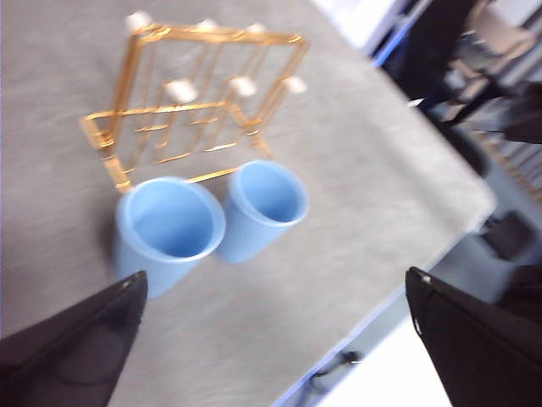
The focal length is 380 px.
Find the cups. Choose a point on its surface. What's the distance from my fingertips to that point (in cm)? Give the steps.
Where the fingertips would meet: at (276, 281), depth ≈ 13.3 cm
Cups: at (169, 224), depth ≈ 37.9 cm
Ahead = object depth − fingertip depth = 37.9 − 13.3 = 24.6 cm
Right of the fingertips ≈ -10.6 cm
Down from the fingertips ≈ -0.7 cm
Distance = √(ahead² + right² + down²) = √(24.6² + (-10.6)² + (-0.7)²) = 26.8 cm
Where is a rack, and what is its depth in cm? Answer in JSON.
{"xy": [217, 34], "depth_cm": 39.8}
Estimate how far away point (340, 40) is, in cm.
99.1
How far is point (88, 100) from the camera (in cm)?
49.0
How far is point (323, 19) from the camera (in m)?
1.02
